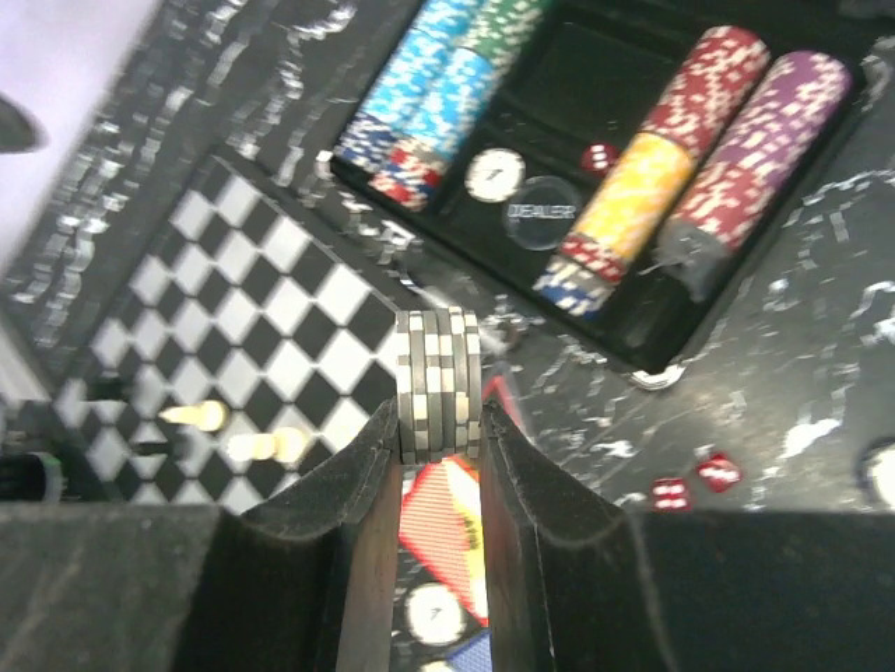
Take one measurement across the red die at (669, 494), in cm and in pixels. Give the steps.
True span: about 1.9 cm
Edges: (653, 494), (688, 494)
Apparent span = 688 - 653 = 35 px
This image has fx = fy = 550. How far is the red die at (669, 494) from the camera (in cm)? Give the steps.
Depth = focal length * true span / apparent span = 550 * 1.9 / 35 = 29.9 cm
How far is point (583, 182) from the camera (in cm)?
35.0
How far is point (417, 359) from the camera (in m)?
0.129
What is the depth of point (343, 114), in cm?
46.0
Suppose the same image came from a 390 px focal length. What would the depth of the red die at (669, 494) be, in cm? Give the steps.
Depth = focal length * true span / apparent span = 390 * 1.9 / 35 = 21.2 cm
